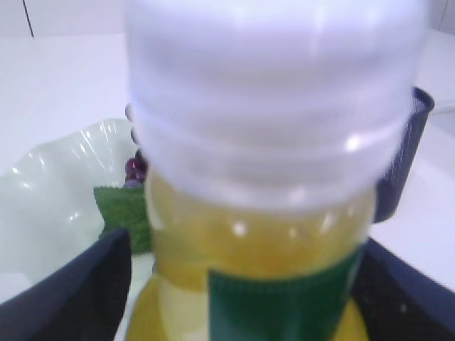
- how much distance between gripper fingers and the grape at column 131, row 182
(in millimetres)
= 164
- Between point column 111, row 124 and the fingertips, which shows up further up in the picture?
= point column 111, row 124
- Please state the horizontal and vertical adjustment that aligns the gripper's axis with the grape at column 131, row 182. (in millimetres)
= left 76 and down 39
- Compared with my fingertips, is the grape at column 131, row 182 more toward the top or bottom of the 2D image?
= top
